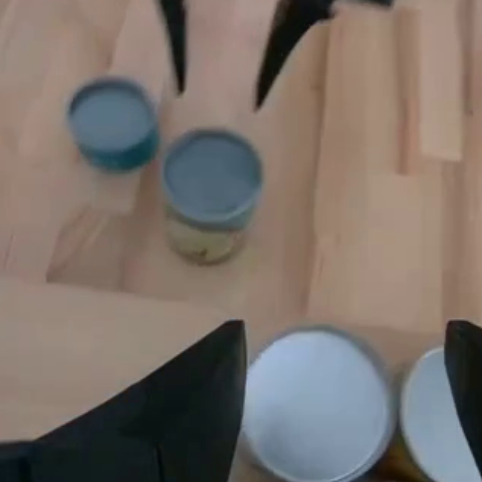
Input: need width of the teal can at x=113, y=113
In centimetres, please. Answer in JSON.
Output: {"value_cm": 6.2}
